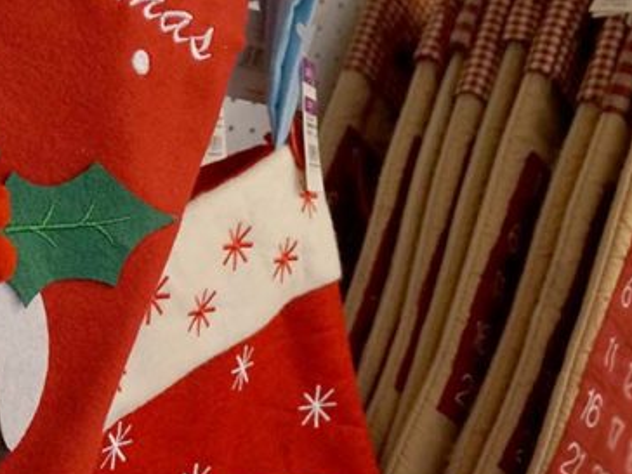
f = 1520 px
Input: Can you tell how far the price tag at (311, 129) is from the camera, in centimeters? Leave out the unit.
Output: 63.7
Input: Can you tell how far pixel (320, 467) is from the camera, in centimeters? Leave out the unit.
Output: 64.6
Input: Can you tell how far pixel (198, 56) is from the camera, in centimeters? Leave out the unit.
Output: 53.9
